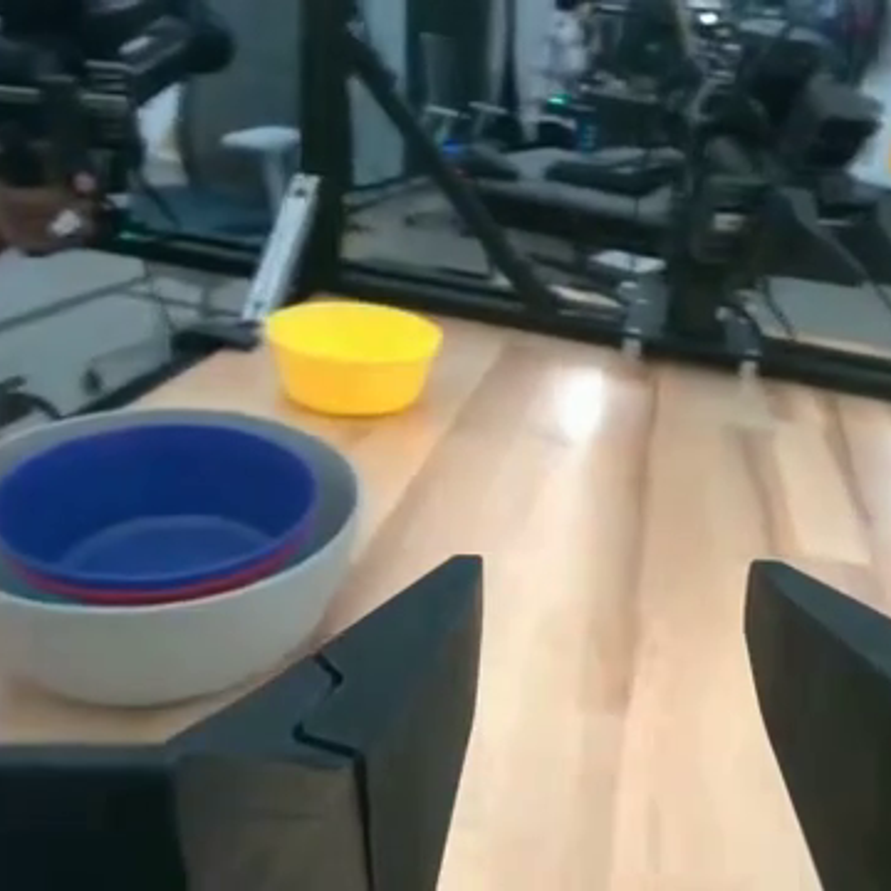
wrist frame vert delta from the gripper's centerline to the larger grey bowl near <162, 654> - 11.3 cm down
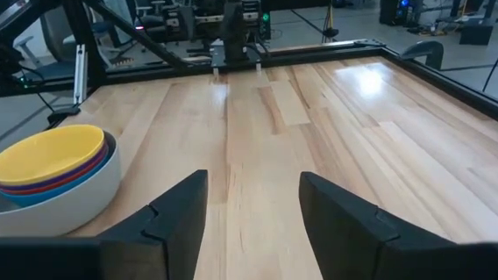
wrist frame vert delta from the gripper's centerline to the light blue bowl near <25, 200> - 10.7 cm down
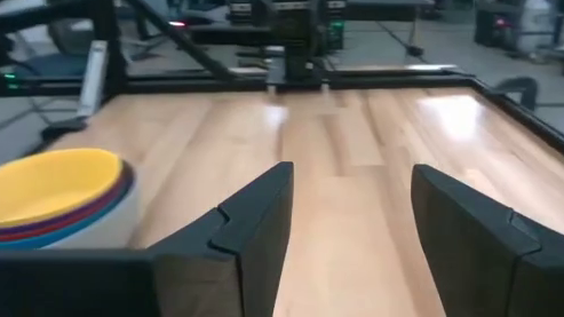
wrist frame vert delta from the gripper's centerline to the yellow bowl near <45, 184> - 13.7 cm down
